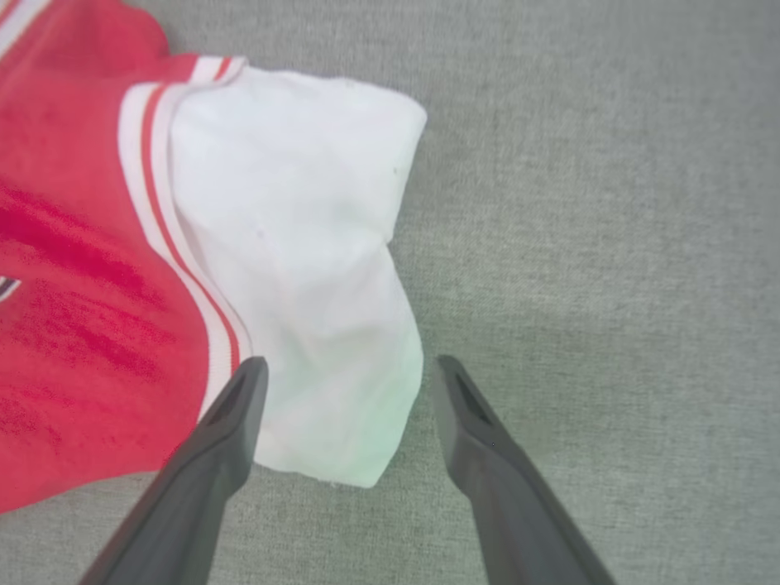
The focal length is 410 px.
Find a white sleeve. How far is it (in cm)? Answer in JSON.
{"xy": [294, 143], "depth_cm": 11.5}
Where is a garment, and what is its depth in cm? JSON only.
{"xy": [92, 234], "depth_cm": 12.9}
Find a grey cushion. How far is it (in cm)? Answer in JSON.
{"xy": [632, 245], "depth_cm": 14.4}
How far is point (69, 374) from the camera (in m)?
0.13
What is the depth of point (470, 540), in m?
0.14
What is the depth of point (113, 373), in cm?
13.3
